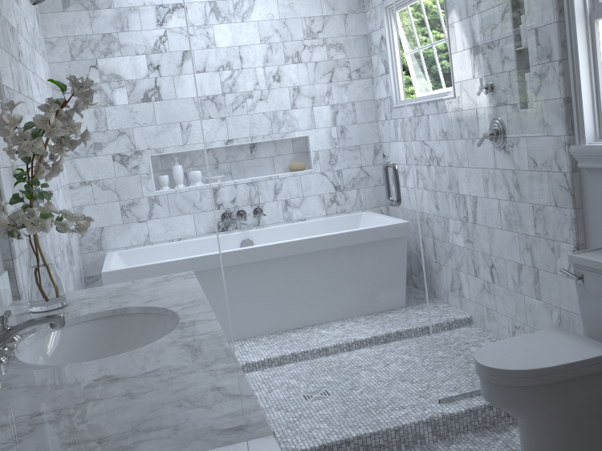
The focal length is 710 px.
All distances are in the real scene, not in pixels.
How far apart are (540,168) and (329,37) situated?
2.82 metres

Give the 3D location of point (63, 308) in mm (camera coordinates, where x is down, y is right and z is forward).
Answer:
(260, -745, 2283)

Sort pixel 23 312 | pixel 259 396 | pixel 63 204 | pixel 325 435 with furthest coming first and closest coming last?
pixel 63 204, pixel 259 396, pixel 325 435, pixel 23 312

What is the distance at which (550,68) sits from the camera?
19.3ft

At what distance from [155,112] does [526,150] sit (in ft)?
11.5

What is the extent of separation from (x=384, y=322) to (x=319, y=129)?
7.15 feet

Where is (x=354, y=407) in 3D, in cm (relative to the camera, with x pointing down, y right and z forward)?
(120, 35, 473)

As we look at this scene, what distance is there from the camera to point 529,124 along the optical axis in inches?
228

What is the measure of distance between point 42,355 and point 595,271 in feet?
6.28

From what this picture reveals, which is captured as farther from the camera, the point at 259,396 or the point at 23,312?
the point at 259,396

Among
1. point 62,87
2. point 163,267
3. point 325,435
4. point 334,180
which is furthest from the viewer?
point 334,180

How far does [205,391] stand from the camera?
1.35m

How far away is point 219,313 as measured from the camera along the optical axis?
19.0 feet

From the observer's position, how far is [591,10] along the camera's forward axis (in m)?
2.87

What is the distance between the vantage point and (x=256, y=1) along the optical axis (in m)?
7.41

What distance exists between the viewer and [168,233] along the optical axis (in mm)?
6634

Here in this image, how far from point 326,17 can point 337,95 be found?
0.94 metres

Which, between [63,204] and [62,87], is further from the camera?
[63,204]

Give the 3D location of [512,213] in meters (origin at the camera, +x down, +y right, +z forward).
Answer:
(-0.10, 1.72, 5.70)

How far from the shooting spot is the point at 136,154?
6.84 meters

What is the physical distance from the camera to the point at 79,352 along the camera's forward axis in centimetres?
209

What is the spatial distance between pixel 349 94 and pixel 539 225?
2.54 metres
